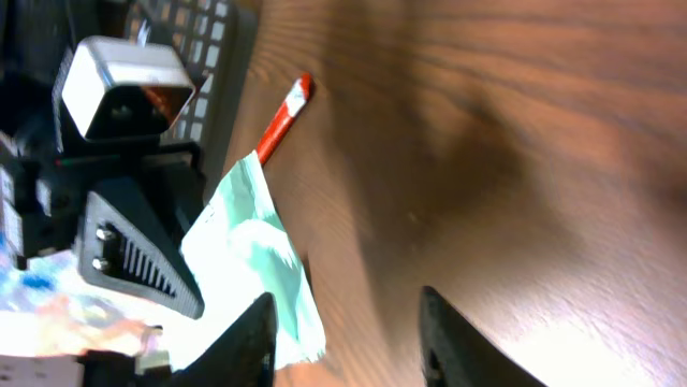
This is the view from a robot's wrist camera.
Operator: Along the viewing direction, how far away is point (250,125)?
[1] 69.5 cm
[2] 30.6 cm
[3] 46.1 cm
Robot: [3] 46.1 cm
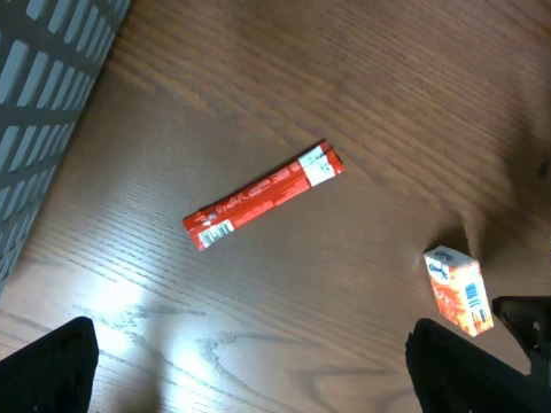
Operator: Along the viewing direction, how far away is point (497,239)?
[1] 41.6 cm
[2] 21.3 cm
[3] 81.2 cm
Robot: [1] 41.6 cm
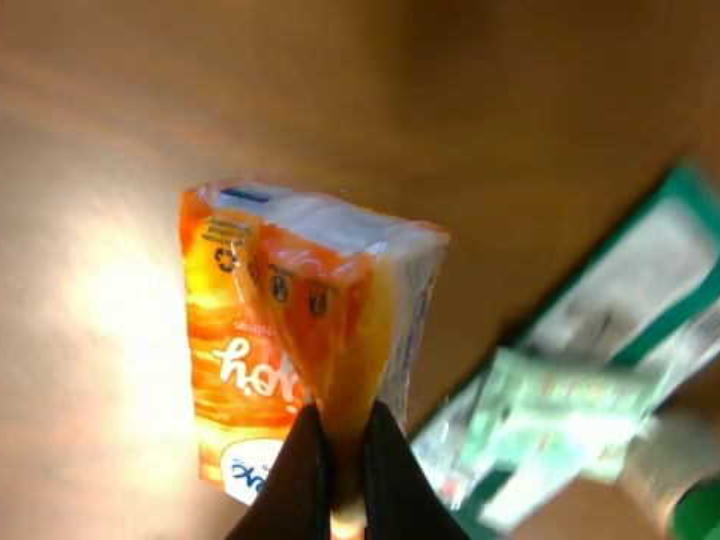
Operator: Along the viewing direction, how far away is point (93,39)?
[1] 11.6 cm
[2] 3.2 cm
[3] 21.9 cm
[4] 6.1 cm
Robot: [3] 21.9 cm
